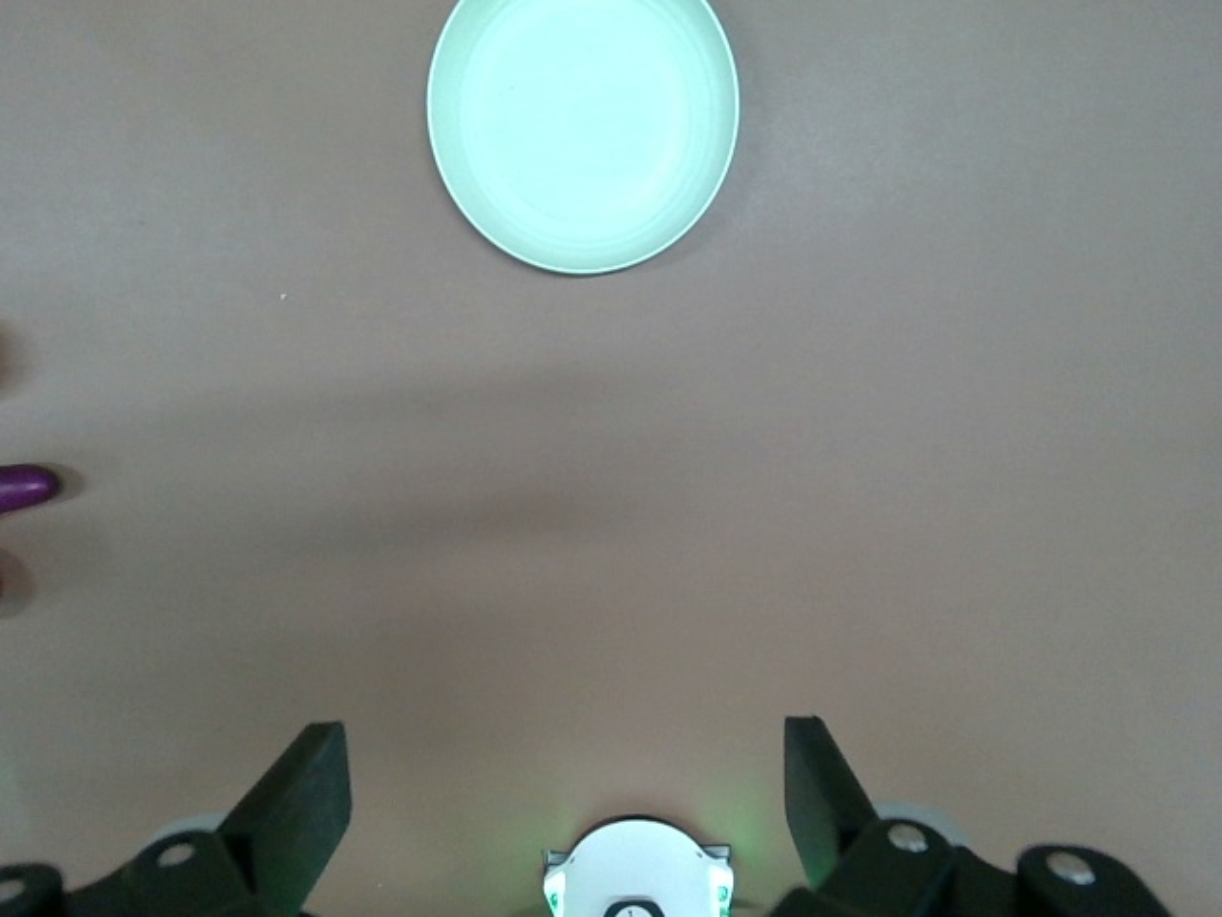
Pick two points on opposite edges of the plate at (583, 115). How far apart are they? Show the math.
Actual span ≈ 22.3 cm
Edges: (430, 136), (736, 136)
Apparent span = 736 - 430 = 306 px
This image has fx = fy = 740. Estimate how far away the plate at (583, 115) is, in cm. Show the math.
Distance from the camera = focal length · actual span / apparent span = 740 · 22.3 / 306 = 53.9 cm
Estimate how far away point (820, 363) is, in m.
0.59
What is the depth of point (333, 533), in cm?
64.3
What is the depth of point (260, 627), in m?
0.67
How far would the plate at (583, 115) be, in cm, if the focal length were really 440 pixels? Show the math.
Distance from the camera = focal length · actual span / apparent span = 440 · 22.3 / 306 = 32.1 cm
